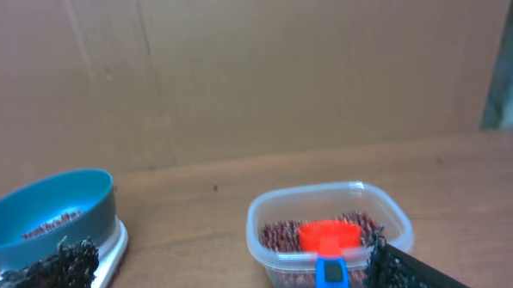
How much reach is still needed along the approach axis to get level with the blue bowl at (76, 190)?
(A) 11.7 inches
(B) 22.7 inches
(A) 11.7 inches
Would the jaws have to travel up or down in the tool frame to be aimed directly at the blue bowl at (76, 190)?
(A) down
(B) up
(A) down
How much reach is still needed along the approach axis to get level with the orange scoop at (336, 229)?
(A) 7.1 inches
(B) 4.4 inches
(A) 7.1 inches
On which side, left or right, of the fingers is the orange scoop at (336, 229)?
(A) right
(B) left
(A) right
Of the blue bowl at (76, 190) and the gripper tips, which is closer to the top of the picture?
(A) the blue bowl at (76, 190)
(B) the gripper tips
(A) the blue bowl at (76, 190)
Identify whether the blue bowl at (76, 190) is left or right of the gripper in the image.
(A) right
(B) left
(B) left
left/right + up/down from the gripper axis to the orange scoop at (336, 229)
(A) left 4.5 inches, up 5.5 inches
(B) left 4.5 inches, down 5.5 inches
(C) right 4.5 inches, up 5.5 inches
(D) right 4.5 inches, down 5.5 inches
(D) right 4.5 inches, down 5.5 inches
